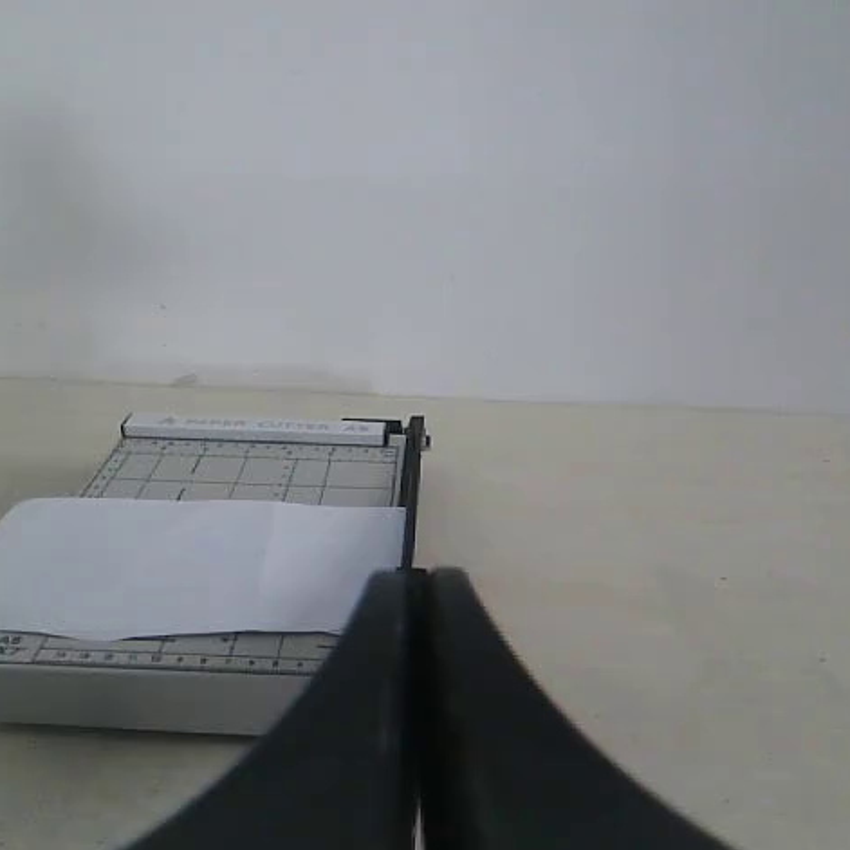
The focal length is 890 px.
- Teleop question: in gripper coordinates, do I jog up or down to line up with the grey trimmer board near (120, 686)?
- Down.
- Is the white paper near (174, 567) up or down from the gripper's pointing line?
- Down.
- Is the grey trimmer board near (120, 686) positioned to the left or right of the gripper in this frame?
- Left.
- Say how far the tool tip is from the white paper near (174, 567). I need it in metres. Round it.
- 0.34 metres.
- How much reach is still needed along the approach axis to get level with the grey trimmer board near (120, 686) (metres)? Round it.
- 0.21 metres.
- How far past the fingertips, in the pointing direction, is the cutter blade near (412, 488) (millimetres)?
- 355 millimetres.
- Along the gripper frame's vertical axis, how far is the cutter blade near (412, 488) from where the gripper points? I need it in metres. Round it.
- 0.15 metres down.
